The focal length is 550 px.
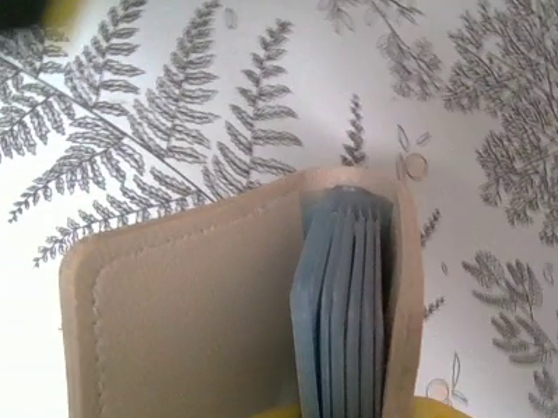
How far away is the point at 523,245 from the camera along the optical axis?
173 mm

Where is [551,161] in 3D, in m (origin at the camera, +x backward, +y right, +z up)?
(-0.172, 0.090, 0.016)

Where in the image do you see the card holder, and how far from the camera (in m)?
(190,337), 0.097 m

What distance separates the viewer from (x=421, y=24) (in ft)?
0.528

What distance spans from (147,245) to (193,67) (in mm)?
69

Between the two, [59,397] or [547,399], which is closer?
[59,397]

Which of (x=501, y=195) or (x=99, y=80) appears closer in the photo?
(x=99, y=80)

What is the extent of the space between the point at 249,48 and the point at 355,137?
0.039m

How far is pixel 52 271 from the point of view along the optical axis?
0.488 ft

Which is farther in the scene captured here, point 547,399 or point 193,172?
point 547,399

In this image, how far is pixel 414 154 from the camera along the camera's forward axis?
0.536 feet

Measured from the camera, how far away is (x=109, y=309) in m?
0.094

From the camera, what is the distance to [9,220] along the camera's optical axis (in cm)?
14.6

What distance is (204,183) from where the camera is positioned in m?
0.154

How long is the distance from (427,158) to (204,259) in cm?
9.1

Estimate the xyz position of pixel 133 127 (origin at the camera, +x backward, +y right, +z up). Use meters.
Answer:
(-0.150, -0.038, 0.021)

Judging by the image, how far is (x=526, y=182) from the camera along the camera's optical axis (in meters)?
0.171

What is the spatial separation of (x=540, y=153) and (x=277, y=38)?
3.63 inches
